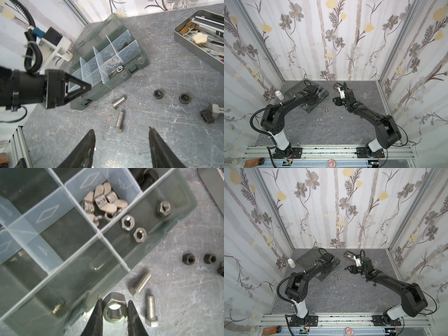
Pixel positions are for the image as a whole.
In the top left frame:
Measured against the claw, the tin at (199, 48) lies right.
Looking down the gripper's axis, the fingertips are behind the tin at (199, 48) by 7 in.
